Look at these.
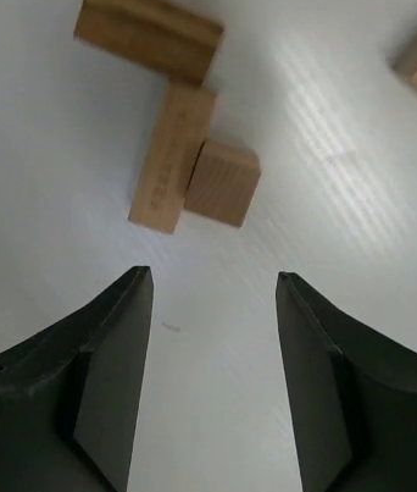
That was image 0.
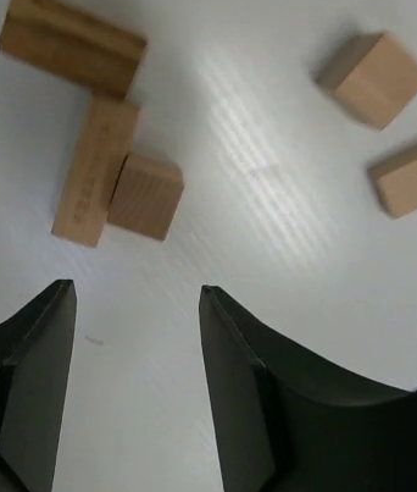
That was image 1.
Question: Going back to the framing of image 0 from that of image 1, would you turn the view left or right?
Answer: left

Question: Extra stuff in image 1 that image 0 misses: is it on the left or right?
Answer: right

